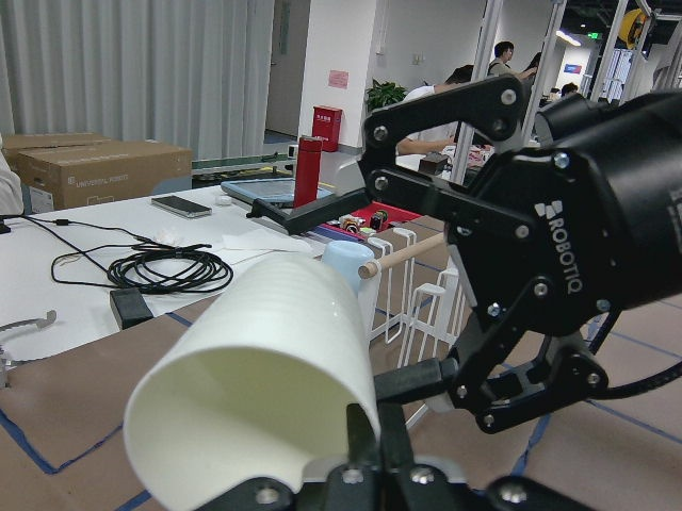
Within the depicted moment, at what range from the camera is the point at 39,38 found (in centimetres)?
305.7

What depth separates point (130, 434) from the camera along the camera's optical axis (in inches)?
5.90

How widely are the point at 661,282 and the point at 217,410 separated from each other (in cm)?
15.9

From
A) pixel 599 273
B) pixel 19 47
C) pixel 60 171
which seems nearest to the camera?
pixel 599 273

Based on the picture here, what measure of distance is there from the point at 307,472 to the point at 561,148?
134 millimetres

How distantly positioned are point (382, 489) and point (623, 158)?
0.128m

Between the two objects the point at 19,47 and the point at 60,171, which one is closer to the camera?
the point at 60,171

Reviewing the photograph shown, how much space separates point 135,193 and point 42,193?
19.38 inches

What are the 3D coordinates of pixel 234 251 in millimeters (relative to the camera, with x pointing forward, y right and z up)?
(1111, -244, 13)

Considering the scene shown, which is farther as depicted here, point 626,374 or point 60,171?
point 60,171

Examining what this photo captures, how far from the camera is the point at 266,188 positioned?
1.502m

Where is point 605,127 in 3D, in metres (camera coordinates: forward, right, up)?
(0.171, 0.091, 0.045)

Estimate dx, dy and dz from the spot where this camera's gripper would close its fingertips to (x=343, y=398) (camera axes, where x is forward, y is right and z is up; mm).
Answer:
(31, -12, 3)

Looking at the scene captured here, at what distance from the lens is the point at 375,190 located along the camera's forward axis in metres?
0.178

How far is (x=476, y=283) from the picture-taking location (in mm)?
189

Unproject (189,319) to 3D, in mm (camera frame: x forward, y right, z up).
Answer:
(675, -211, -85)

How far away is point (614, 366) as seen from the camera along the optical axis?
28.21 inches

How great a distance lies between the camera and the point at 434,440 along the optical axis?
522 mm

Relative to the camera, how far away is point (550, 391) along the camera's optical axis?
0.199 m

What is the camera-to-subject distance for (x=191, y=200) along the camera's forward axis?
1.413m

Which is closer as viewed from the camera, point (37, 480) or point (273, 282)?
point (273, 282)

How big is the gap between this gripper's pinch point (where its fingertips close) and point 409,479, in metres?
0.048

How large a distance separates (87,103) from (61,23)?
0.513 metres

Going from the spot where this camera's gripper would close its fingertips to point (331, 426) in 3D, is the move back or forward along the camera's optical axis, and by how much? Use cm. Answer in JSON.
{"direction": "forward", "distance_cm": 2.8}

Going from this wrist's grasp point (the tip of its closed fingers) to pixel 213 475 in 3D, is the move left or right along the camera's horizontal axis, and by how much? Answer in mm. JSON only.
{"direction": "left", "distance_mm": 56}

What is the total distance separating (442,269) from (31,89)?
10.614 ft

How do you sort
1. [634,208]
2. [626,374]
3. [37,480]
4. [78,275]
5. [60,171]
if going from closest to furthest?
1. [634,208]
2. [37,480]
3. [626,374]
4. [78,275]
5. [60,171]
